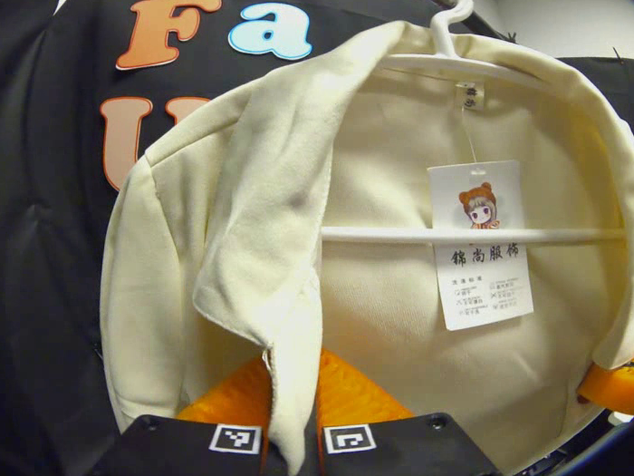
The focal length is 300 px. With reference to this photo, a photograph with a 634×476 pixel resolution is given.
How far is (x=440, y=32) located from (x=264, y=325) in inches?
7.49

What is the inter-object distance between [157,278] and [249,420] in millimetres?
129

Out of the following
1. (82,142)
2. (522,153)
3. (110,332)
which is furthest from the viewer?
(82,142)

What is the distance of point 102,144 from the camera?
633 mm

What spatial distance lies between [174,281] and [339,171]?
0.420 ft

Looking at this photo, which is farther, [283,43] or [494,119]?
[283,43]

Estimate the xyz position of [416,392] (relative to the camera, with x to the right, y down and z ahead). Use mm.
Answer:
(62, 108, 148)

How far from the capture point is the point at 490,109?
0.432 feet

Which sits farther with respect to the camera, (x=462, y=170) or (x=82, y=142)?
(x=82, y=142)

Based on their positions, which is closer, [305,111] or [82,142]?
[305,111]

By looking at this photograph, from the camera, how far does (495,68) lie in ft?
0.37

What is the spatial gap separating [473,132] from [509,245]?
73 mm

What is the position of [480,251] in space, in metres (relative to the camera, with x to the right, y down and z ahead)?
(0.088, 0.010, 0.138)

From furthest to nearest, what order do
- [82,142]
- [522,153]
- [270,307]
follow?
1. [82,142]
2. [522,153]
3. [270,307]

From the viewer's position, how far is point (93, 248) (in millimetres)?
767

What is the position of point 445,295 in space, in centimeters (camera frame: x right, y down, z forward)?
(6.7, 3.5, 14.0)

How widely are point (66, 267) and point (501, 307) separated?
3.569ft

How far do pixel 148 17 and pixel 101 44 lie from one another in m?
0.17

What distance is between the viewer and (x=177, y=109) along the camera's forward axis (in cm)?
64.0

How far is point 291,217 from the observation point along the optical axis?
112 millimetres

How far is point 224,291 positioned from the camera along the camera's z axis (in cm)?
10.3

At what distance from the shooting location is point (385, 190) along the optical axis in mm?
144

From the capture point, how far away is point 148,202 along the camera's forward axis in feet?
0.54
